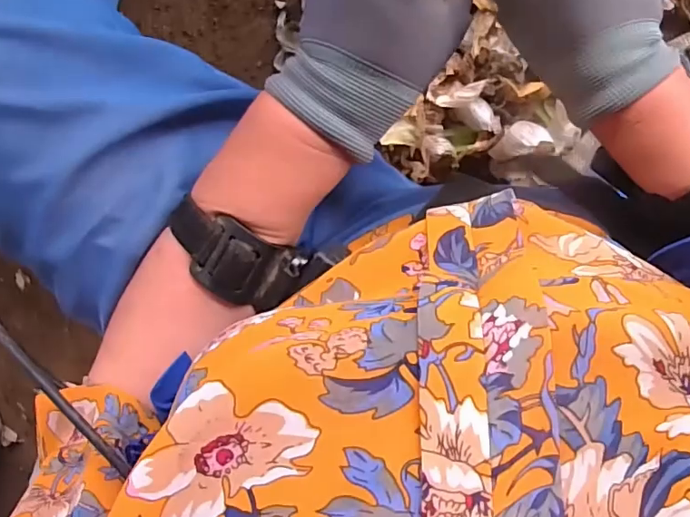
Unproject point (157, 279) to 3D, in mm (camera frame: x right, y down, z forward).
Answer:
(-100, 11, 280)

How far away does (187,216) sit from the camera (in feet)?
0.93

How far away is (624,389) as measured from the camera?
0.15 meters

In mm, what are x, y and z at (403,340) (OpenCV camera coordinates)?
(17, 24, 165)

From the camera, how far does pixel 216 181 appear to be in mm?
277

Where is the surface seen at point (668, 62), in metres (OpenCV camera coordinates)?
(0.154, -0.101, 0.230)

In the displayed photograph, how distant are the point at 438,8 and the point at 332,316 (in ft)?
0.46

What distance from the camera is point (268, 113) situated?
0.876 feet

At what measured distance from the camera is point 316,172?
26.8 cm

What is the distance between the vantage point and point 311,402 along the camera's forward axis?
0.529 feet

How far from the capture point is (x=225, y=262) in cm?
27.1

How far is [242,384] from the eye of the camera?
0.530 ft

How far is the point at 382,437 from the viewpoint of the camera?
0.514 feet
